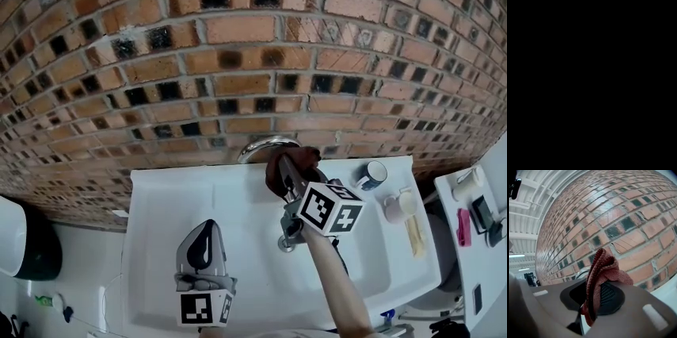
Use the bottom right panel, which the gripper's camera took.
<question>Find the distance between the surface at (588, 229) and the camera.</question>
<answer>About 21.4 centimetres from the camera.</answer>
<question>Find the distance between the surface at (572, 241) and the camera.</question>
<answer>About 26.4 centimetres from the camera.</answer>
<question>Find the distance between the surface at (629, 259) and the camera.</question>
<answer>About 14.8 centimetres from the camera.</answer>
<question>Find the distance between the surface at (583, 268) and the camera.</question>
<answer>About 24.1 centimetres from the camera.</answer>
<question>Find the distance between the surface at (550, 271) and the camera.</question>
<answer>About 47.6 centimetres from the camera.</answer>
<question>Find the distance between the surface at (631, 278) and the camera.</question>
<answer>About 14.4 centimetres from the camera.</answer>
